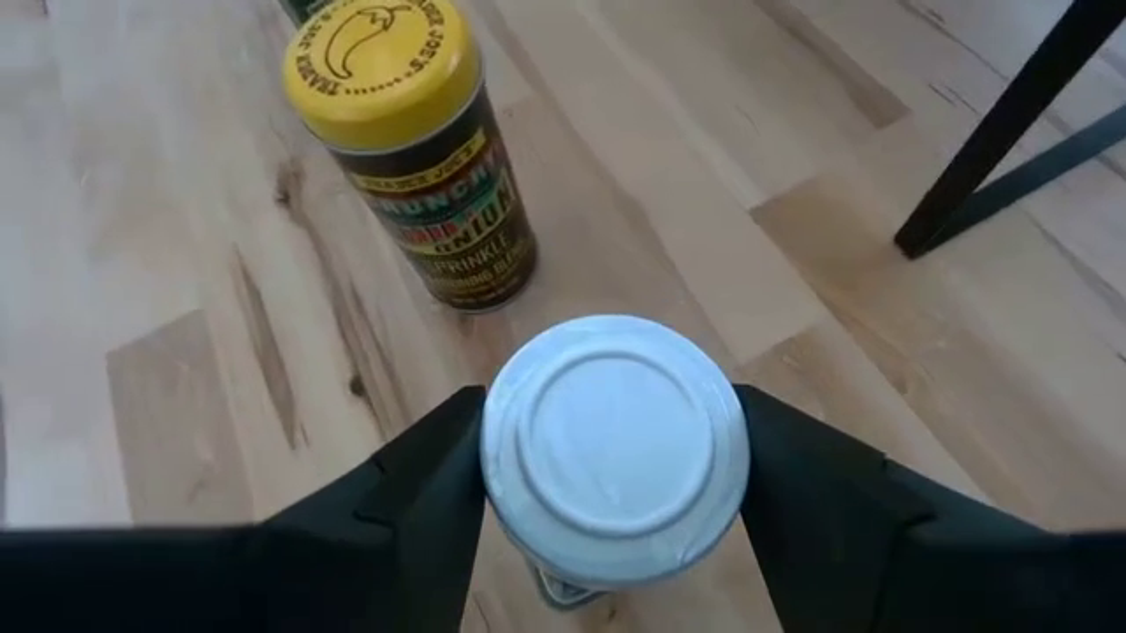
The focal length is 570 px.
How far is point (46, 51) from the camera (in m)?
0.337
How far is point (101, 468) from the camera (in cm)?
22.3
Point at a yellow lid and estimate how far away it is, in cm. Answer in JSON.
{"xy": [380, 69], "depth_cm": 13.5}
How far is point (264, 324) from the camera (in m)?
0.241
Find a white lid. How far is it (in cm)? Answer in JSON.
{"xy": [616, 449], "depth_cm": 9.1}
